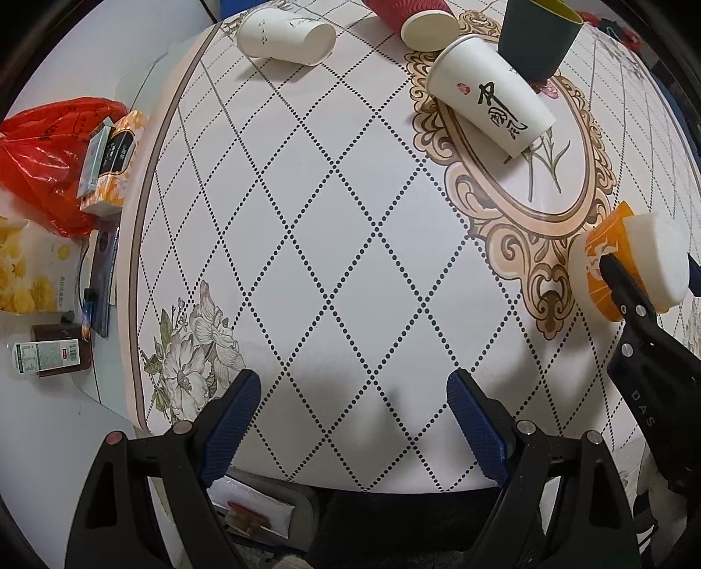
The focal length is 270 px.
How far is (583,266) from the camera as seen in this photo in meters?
0.158

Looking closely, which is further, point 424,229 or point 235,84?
point 235,84

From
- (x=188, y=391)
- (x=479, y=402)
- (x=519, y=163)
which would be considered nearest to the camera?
(x=479, y=402)

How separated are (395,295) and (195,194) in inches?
8.62

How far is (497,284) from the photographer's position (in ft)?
0.579

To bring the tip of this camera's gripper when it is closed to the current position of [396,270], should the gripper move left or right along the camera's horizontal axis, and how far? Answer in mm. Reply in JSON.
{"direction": "right", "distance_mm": 31}

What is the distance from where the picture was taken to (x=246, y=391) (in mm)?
94

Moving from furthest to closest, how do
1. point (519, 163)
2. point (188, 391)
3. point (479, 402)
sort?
point (188, 391) → point (519, 163) → point (479, 402)

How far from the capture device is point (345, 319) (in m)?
0.195

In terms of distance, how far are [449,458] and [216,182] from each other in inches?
12.72

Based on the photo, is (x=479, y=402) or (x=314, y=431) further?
(x=314, y=431)

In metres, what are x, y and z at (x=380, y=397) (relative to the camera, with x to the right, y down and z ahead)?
(0.021, 0.075, 0.189)

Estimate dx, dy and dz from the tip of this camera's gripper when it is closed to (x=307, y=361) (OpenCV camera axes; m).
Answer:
(-0.034, 0.014, 0.069)

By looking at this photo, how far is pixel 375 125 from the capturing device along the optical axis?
193 millimetres

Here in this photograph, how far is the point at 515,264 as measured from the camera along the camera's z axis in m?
0.174

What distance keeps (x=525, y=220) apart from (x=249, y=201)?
0.229 metres

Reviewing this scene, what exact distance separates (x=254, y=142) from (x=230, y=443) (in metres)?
0.247

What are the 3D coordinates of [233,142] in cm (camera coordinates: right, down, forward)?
(-11.9, -15.5, 21.9)

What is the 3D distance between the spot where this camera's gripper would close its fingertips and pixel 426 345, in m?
0.076

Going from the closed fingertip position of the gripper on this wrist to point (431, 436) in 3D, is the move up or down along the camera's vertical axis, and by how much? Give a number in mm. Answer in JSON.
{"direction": "down", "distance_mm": 73}

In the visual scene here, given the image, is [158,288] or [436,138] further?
[158,288]

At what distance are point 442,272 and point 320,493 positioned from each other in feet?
2.228

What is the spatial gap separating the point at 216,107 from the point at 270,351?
0.282 meters

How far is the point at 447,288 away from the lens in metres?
0.183

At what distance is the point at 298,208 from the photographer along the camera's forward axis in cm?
20.4

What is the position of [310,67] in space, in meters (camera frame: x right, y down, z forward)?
(-0.045, -0.245, 0.206)

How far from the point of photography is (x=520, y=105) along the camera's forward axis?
0.121m
